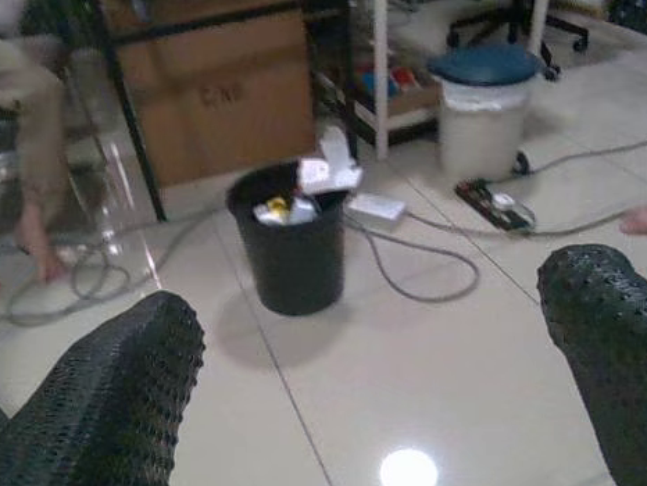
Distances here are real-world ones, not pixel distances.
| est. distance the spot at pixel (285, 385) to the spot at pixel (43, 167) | 2.4 ft |
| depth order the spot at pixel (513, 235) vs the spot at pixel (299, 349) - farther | the spot at pixel (513, 235) |
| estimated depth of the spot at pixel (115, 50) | 4.6 ft |
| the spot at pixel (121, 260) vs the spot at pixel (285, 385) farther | the spot at pixel (121, 260) |
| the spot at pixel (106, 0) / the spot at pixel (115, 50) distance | 0.4 ft |
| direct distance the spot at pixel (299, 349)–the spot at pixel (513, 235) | 1.9 ft |
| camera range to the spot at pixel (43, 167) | 4.1 ft |
